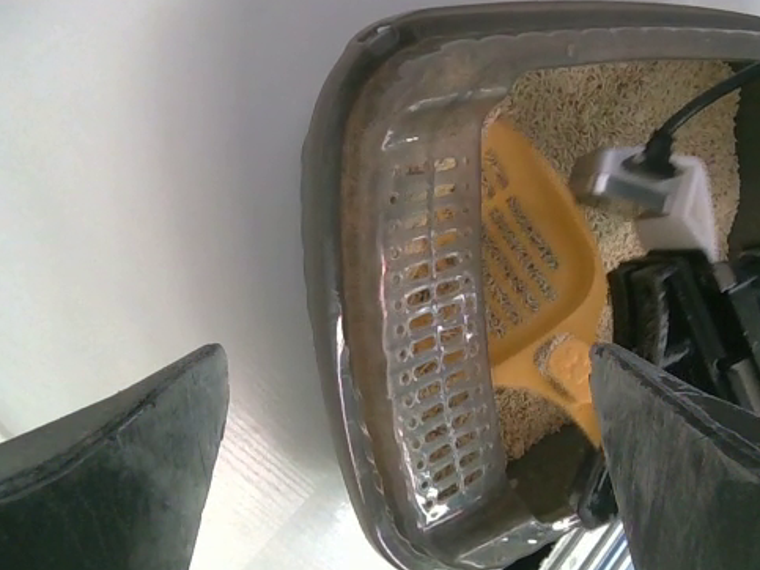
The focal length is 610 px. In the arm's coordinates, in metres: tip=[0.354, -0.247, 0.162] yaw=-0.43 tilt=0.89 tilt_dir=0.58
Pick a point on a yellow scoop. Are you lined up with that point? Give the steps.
Yellow scoop: pixel (546, 288)
Spot straight below the gripper: (227, 282)
Offset right in the image ≈ 0.130 m
Offset up in the image ≈ -0.006 m
Image right, in the arm's axes = (cos(yaw), sin(yaw)) = (cos(-0.43), sin(-0.43)) = (0.909, -0.417)
Image up, in the arm's axes = (-sin(yaw), cos(yaw)) = (0.417, 0.909)
Move = offset right · image right + offset up · image up = 0.130 · (0.909, -0.417) + (-0.006) · (0.417, 0.909) = (0.116, -0.060) m
New position = tip + move = (0.354, -0.247) + (0.116, -0.060) = (0.470, -0.307) m
Distance to move = √(0.116² + (-0.060)²) = 0.131 m
Lined up (within 0.02 m)? 0.131 ≥ 0.02, so no
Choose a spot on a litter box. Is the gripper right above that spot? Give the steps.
Litter box: pixel (406, 99)
Spot straight below the gripper: (227, 282)
Offset right in the image ≈ 0.043 m
Offset up in the image ≈ 0.072 m
Image right, in the arm's axes = (cos(yaw), sin(yaw)) = (cos(-0.43), sin(-0.43)) = (0.909, -0.417)
Image up, in the arm's axes = (-sin(yaw), cos(yaw)) = (0.417, 0.909)
Move = offset right · image right + offset up · image up = 0.043 · (0.909, -0.417) + 0.072 · (0.417, 0.909) = (0.069, 0.048) m
New position = tip + move = (0.354, -0.247) + (0.069, 0.048) = (0.423, -0.199) m
Distance to move = √(0.069² + 0.048²) = 0.084 m
Lined up (within 0.02 m)? 0.084 ≥ 0.02, so no
